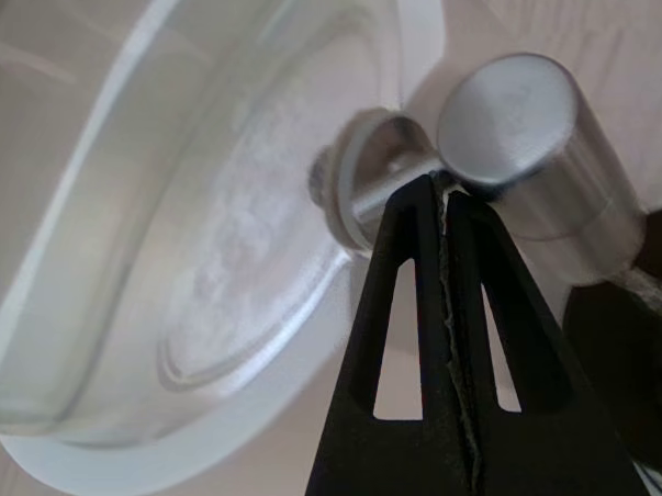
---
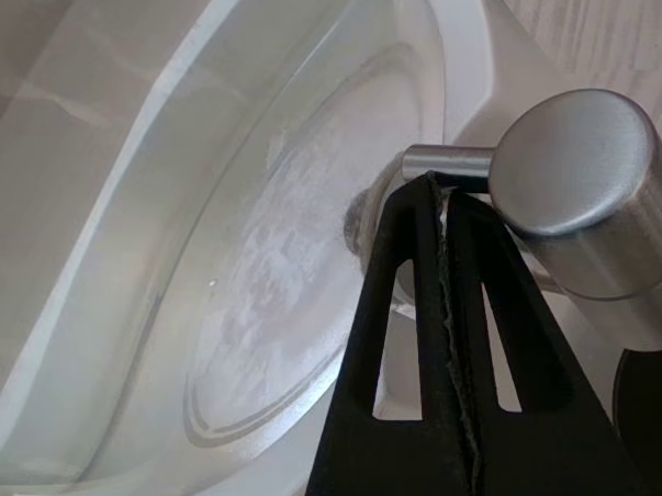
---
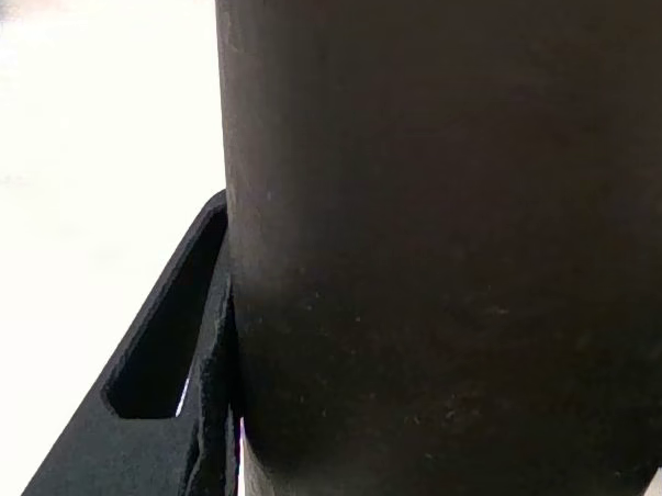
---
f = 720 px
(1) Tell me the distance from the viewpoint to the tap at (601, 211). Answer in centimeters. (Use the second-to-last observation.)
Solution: Approximately 9.0 cm.
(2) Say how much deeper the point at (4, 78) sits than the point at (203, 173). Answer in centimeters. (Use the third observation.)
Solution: Approximately 10.3 cm.
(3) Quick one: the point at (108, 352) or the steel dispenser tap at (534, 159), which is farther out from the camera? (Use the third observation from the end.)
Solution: The point at (108, 352).
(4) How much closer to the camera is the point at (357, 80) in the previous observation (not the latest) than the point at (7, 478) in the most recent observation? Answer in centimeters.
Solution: 14.1 cm.
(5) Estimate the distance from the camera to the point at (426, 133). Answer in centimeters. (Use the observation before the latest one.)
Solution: Approximately 16.5 cm.
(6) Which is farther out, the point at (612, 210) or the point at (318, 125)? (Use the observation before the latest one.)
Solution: The point at (318, 125).
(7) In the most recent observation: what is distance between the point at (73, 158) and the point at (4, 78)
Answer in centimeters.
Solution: Approximately 16.0 cm.
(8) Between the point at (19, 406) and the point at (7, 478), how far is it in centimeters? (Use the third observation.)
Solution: Approximately 4.1 cm.
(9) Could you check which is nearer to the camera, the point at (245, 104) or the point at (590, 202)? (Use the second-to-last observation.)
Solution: The point at (590, 202).
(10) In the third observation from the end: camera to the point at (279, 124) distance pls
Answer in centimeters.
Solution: Approximately 16.7 cm.
